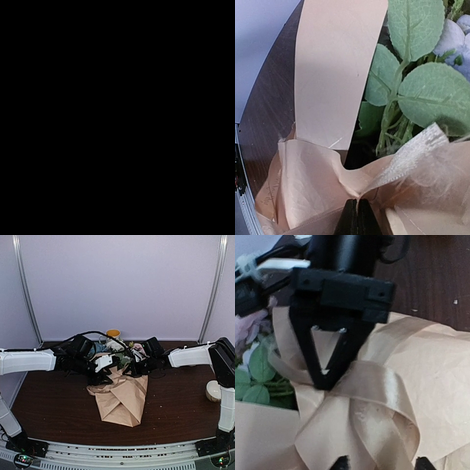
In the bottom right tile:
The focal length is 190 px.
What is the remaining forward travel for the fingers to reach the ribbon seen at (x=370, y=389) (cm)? Roughly 4.0 cm.
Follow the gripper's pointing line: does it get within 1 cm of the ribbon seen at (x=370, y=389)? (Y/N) N
